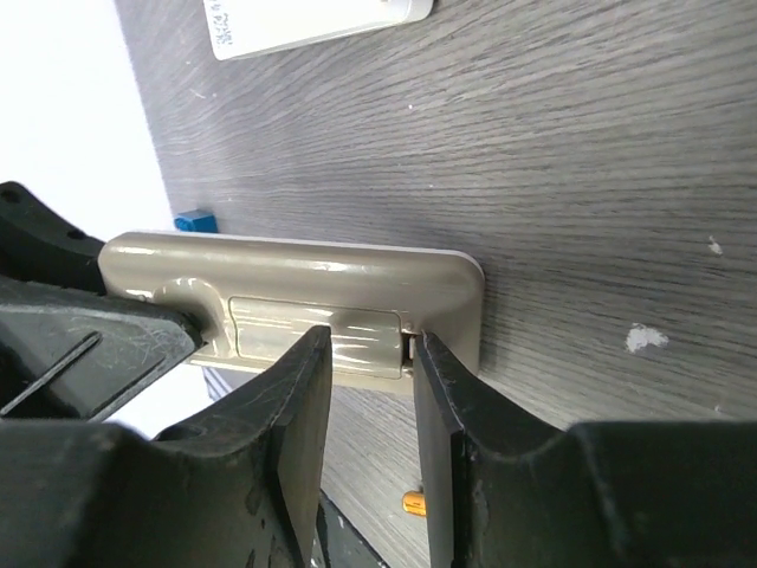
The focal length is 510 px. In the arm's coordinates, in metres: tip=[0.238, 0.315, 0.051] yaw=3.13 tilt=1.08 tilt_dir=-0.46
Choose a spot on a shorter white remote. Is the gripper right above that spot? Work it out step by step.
Shorter white remote: pixel (258, 26)
Spot straight below the gripper: (387, 338)
Gap right in the picture ≈ -0.106 m
Gap up in the picture ≈ 0.082 m
Picture right, in the arm's axes = (cos(yaw), sin(yaw)) = (cos(3.13), sin(3.13)) = (-1.000, 0.012)
Picture up, in the arm's axes = (-sin(yaw), cos(yaw)) = (-0.012, -1.000)
Move = gap right × picture right + gap up × picture up = -0.106 × (-1.000, 0.012) + 0.082 × (-0.012, -1.000) = (0.105, -0.083) m
Goal = tip + move = (0.238, 0.315) + (0.105, -0.083) = (0.343, 0.232) m
Distance to move = √(0.105² + (-0.083)²) = 0.134 m
Lined up (within 0.02 m)? 0.134 ≥ 0.02, so no
